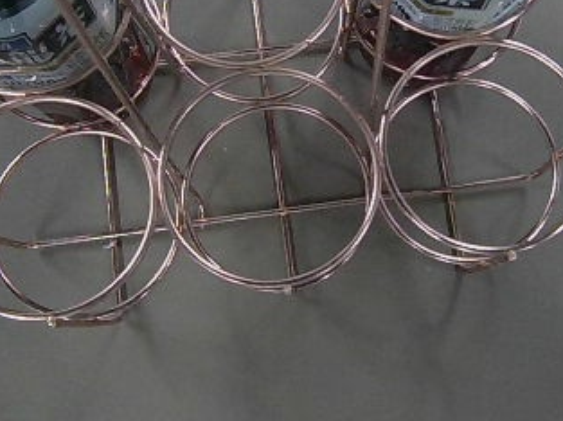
<question>Tell me which of the spot at (137,40) and the spot at (281,297) is more distant from the lens.</question>
<answer>the spot at (281,297)</answer>
<question>quick q: the spot at (279,214) under 700 millimeters from the cam?</question>
<answer>yes</answer>
<question>Quick one: depth of the spot at (259,373)? Roughly is fine.</question>
<answer>427 millimeters</answer>
<question>what's the real distance the spot at (259,373) to the spot at (281,297)
Roughly is fine.</question>
<answer>39 millimeters</answer>
